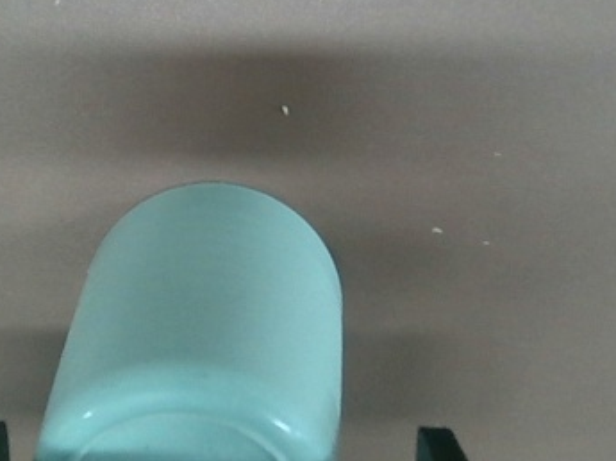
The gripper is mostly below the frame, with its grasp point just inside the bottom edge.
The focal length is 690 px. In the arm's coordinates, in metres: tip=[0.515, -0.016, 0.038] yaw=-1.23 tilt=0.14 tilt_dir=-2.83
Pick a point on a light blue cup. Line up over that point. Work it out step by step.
Light blue cup: pixel (186, 452)
Spot straight below the gripper: (219, 443)
Offset right in the image: about -0.003 m
Offset up in the image: about 0.024 m
Image right, in the arm's axes = (cos(yaw), sin(yaw)) = (cos(-1.23), sin(-1.23)) = (0.334, -0.942)
Image up, in the arm's axes = (-sin(yaw), cos(yaw)) = (0.942, 0.334)
Move = offset right * image right + offset up * image up = -0.003 * (0.334, -0.942) + 0.024 * (0.942, 0.334) = (0.022, 0.011) m
Target = tip + move = (0.515, -0.016) + (0.022, 0.011) = (0.537, -0.005) m
Distance to move = sqrt(0.022^2 + 0.011^2) = 0.025 m
Lined up before moving (within 0.02 m)? 0.025 >= 0.02, so no
